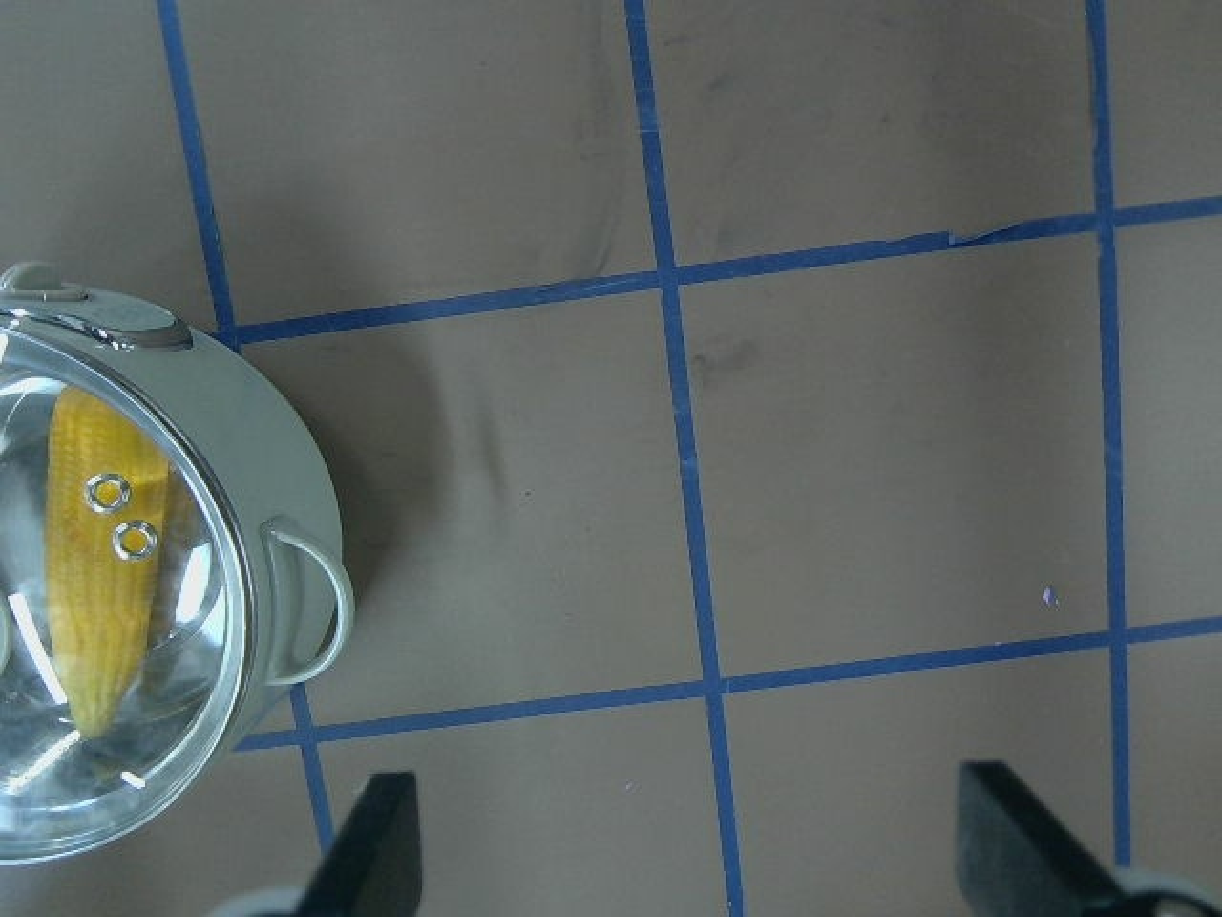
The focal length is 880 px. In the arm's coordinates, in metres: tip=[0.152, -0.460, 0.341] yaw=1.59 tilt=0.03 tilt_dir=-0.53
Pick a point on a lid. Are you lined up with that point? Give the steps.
Lid: at (121, 564)
Going straight down, the gripper lands at: (648, 488)
Gap right in the picture ≈ -0.250 m
Gap up in the picture ≈ -0.017 m
Picture right, in the arm's axes = (cos(yaw), sin(yaw)) = (cos(1.59), sin(1.59)) = (-0.019, 1.000)
Picture up, in the arm's axes = (-sin(yaw), cos(yaw)) = (-1.000, -0.019)
Move = gap right * picture right + gap up * picture up = -0.250 * (-0.019, 1.000) + (-0.017) * (-1.000, -0.019) = (0.022, -0.250) m
New position = tip + move = (0.152, -0.460) + (0.022, -0.250) = (0.174, -0.710) m
Distance to move = sqrt(0.022^2 + (-0.250)^2) = 0.251 m
Lined up (within 0.02 m)? 0.251 >= 0.02, so no
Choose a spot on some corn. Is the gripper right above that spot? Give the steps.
Corn: at (107, 476)
Going straight down, the gripper lands at: (648, 488)
Gap right in the picture ≈ -0.248 m
Gap up in the picture ≈ 0.026 m
Picture right, in the arm's axes = (cos(yaw), sin(yaw)) = (cos(1.59), sin(1.59)) = (-0.019, 1.000)
Picture up, in the arm's axes = (-sin(yaw), cos(yaw)) = (-1.000, -0.019)
Move = gap right * picture right + gap up * picture up = -0.248 * (-0.019, 1.000) + 0.026 * (-1.000, -0.019) = (-0.021, -0.248) m
New position = tip + move = (0.152, -0.460) + (-0.021, -0.248) = (0.131, -0.708) m
Distance to move = sqrt((-0.021)^2 + (-0.248)^2) = 0.249 m
Lined up (within 0.02 m)? 0.249 >= 0.02, so no
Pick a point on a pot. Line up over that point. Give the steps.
Pot: at (176, 591)
Going straight down, the gripper lands at: (648, 488)
Gap right in the picture ≈ -0.237 m
Gap up in the picture ≈ -0.036 m
Picture right, in the arm's axes = (cos(yaw), sin(yaw)) = (cos(1.59), sin(1.59)) = (-0.019, 1.000)
Picture up, in the arm's axes = (-sin(yaw), cos(yaw)) = (-1.000, -0.019)
Move = gap right * picture right + gap up * picture up = -0.237 * (-0.019, 1.000) + (-0.036) * (-1.000, -0.019) = (0.041, -0.236) m
New position = tip + move = (0.152, -0.460) + (0.041, -0.236) = (0.193, -0.696) m
Distance to move = sqrt(0.041^2 + (-0.236)^2) = 0.240 m
Already lined up (within 0.02 m)? 0.240 >= 0.02, so no
